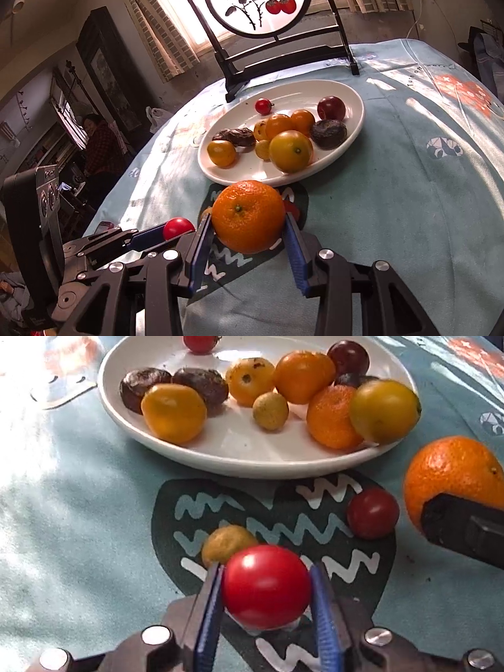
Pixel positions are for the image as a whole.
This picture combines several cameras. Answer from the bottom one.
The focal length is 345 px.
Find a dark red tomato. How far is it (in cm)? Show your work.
Location: (372, 513)
Edges: (348, 527), (396, 500)
Span in pixels = √((396 − 348)² + (527 − 500)²) = 55 px
Actual span ≈ 3.1 cm
Distance = focal length × actual span / span in pixels = 345 × 3.1 / 55 = 19.4 cm
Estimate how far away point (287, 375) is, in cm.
22.8
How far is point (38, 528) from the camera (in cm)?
17.3
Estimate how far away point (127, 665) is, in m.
0.066
